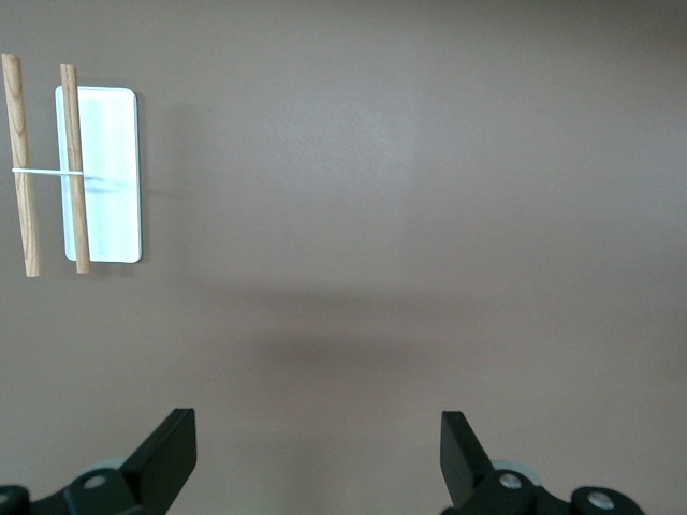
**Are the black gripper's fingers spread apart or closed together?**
Spread apart

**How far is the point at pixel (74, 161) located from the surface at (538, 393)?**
70.8 cm

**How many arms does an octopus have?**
Eight

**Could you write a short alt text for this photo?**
Two black gripper fingers in front of a plain surface, with a pale, wood-trimmed object at upper left.

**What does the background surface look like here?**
Plain, smooth and greyish-beige

